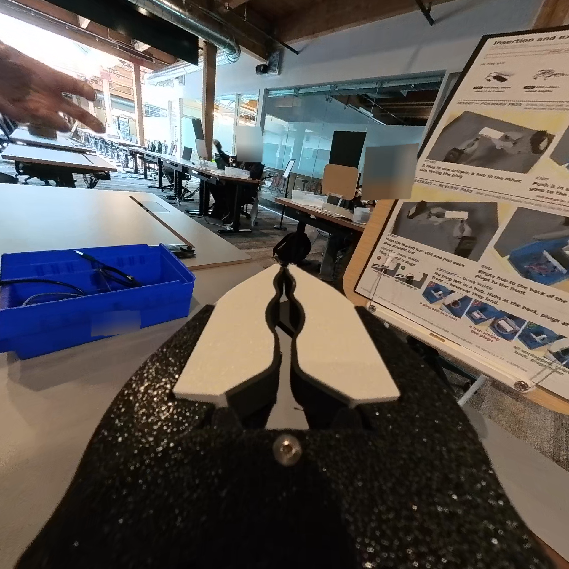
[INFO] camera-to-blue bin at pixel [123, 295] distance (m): 0.42
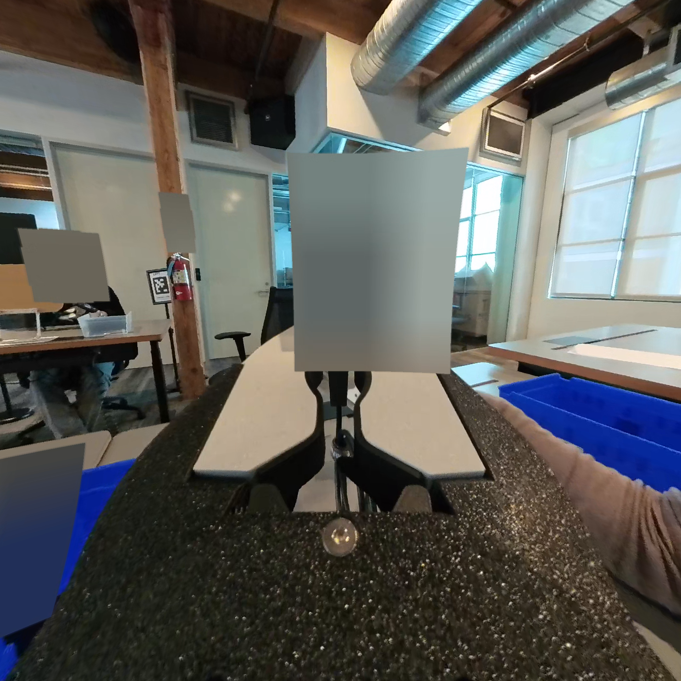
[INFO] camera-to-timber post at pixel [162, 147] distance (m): 2.14
